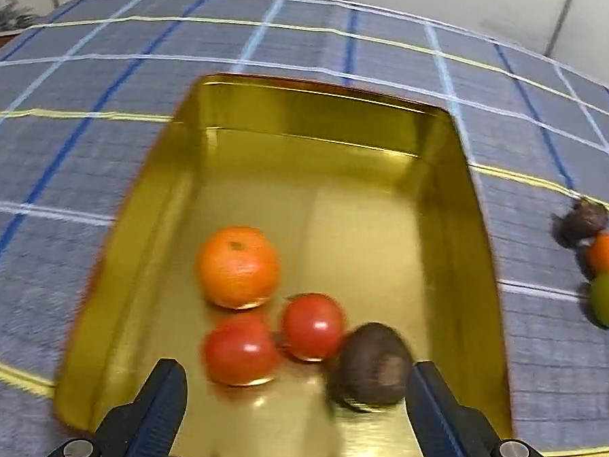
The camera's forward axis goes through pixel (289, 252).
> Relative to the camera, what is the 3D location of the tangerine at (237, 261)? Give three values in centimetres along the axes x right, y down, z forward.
-2.6, 0.3, 19.2
